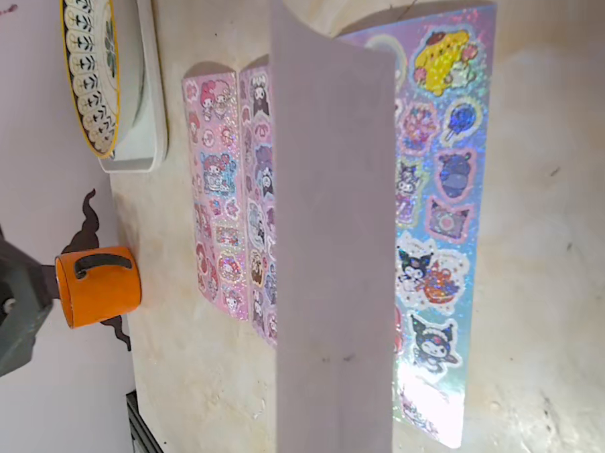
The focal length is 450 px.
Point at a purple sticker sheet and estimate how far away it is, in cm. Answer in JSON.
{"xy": [442, 47], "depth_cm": 17.3}
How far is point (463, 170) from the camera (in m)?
0.175
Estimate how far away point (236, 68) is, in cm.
30.0
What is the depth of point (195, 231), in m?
0.398
